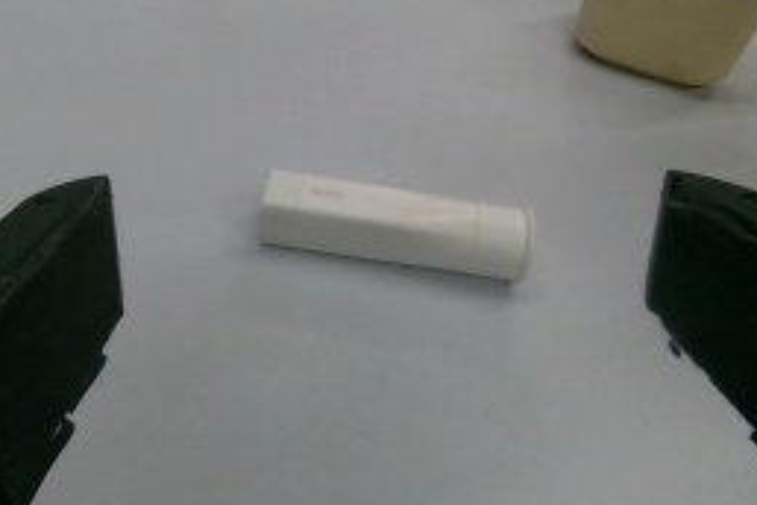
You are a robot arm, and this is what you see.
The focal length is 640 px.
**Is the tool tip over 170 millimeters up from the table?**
No

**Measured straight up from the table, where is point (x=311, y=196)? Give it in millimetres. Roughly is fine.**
20

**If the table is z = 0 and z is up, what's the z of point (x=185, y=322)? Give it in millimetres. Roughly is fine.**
0

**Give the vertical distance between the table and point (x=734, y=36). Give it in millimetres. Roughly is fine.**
38

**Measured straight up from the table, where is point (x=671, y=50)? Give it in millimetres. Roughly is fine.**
23

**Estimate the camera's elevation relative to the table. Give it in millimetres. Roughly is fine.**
162

